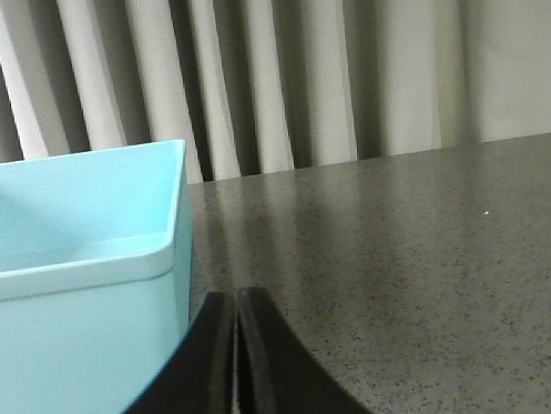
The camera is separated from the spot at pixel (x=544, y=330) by 14.0 inches.
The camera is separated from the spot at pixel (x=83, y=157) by 22.2 inches.
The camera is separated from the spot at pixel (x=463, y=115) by 31.8 inches.
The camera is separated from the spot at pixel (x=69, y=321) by 11.1 inches.
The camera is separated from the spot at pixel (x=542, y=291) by 15.6 inches.
